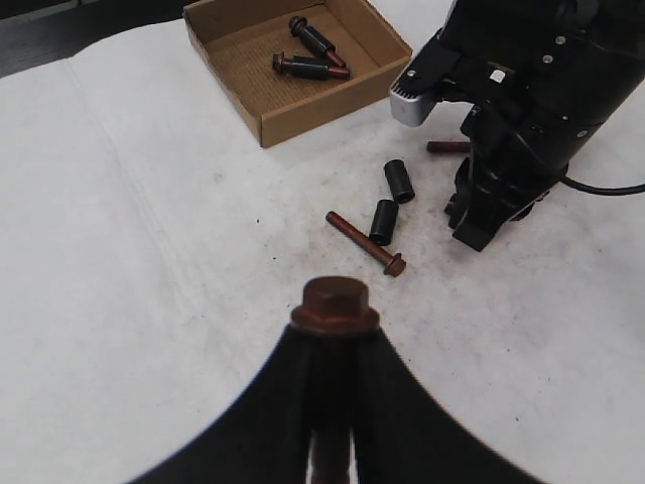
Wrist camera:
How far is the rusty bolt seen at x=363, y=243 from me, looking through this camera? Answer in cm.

37.9

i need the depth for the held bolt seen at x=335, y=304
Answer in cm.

10.3

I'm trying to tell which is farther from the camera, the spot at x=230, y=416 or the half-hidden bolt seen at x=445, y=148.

half-hidden bolt seen at x=445, y=148

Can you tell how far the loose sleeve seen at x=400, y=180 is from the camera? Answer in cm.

40.3

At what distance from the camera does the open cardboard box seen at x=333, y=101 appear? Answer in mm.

429

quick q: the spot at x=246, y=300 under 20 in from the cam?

Yes

